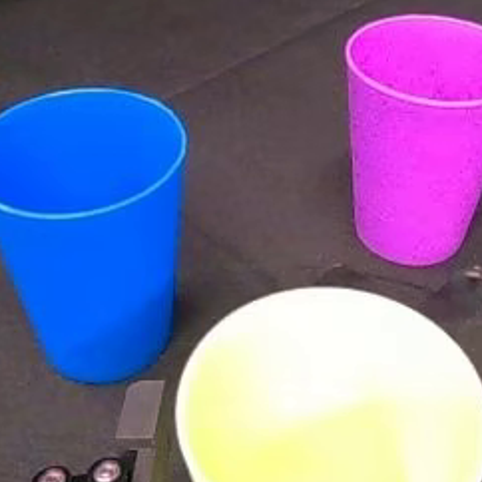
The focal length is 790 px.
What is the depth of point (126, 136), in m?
0.262
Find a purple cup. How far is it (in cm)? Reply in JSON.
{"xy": [435, 130], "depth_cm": 25.8}
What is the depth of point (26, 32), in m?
0.457
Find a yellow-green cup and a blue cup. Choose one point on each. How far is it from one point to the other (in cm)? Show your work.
Yellow-green cup: pixel (335, 433), depth ≈ 19.9 cm
Blue cup: pixel (78, 224), depth ≈ 20.8 cm
Difference in the image plane ≈ 8.5 cm
Depth difference = 20.8 − 19.9 = 0.9 cm
Distance = √(difference in the image plane² + depth difference²) = √(8.5² + 0.9²) = 8.5 cm
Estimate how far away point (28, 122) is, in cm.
25.0
